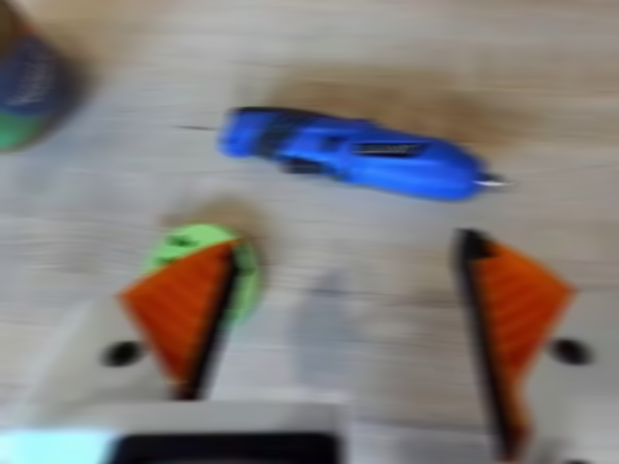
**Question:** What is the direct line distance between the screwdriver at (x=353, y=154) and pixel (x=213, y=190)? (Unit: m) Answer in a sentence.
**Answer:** A string stretched from the screwdriver at (x=353, y=154) to pixel (x=213, y=190) would measure 0.133m.

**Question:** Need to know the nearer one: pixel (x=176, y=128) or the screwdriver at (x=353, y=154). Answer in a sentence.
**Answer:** Between the screwdriver at (x=353, y=154) and pixel (x=176, y=128), the nearer to the camera turns out to be the screwdriver at (x=353, y=154).

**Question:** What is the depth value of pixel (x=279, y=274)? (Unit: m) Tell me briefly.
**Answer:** The range from the camera to pixel (x=279, y=274) is 0.393m.

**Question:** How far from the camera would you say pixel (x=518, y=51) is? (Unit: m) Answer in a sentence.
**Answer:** Seen from the camera, pixel (x=518, y=51) lies at a depth of 0.405m.

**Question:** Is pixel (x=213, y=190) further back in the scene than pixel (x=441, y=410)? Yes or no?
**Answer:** yes

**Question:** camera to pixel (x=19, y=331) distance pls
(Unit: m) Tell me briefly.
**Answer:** The camera's distance to pixel (x=19, y=331) comes out to 0.413m.

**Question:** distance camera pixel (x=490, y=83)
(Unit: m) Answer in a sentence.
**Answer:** From where the picture was taken, pixel (x=490, y=83) is about 0.402m away.

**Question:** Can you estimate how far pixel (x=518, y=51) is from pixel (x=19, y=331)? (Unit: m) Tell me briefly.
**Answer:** The distance of pixel (x=19, y=331) from pixel (x=518, y=51) is about 0.493m.

